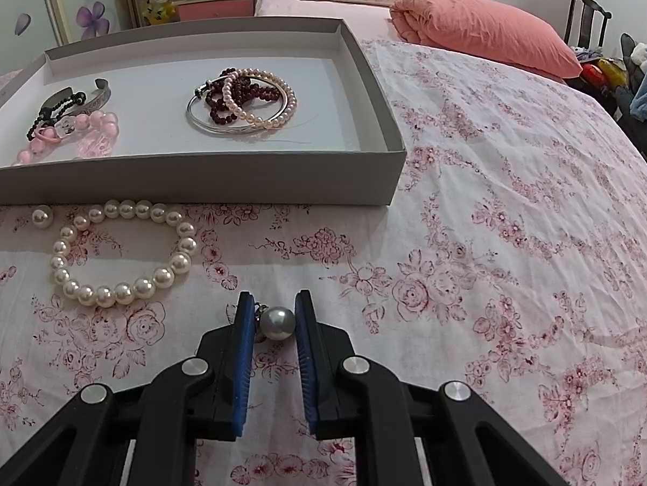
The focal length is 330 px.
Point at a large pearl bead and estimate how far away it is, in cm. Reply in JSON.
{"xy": [276, 321], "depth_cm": 11.9}
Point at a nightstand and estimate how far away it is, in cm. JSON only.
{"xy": [220, 5], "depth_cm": 156.7}
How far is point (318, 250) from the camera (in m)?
0.147
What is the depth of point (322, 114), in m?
0.214
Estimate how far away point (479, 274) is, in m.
0.135
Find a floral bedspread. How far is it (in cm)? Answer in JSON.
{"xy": [531, 265], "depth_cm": 13.6}
